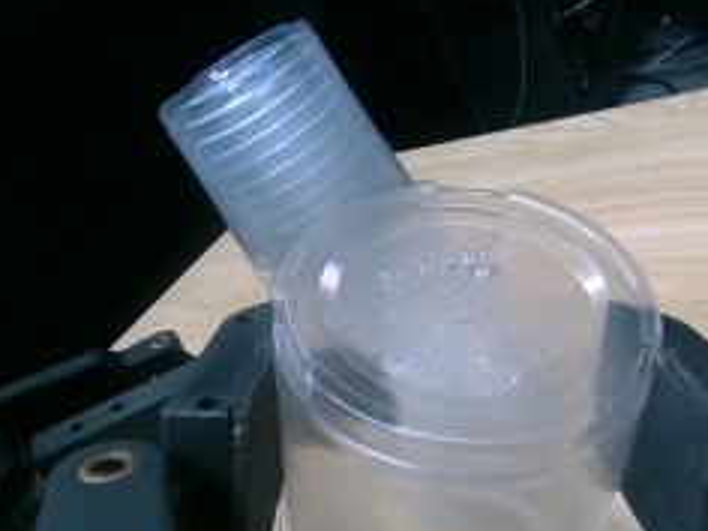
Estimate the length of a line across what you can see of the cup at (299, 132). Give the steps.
Actual span ≈ 5.0 cm
Edge pixels: (207, 194), (355, 96)
Apparent span = √((355 - 207)² + (194 - 96)²) = 178 px
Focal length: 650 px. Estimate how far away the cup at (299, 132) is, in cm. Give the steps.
Depth = focal length · actual span / apparent span = 650 · 5.0 / 178 = 18.3 cm
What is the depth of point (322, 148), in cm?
17.6
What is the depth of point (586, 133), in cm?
45.6
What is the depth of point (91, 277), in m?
1.056
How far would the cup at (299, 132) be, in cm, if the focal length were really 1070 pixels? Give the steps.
Depth = focal length · actual span / apparent span = 1070 · 5.0 / 178 = 30.1 cm
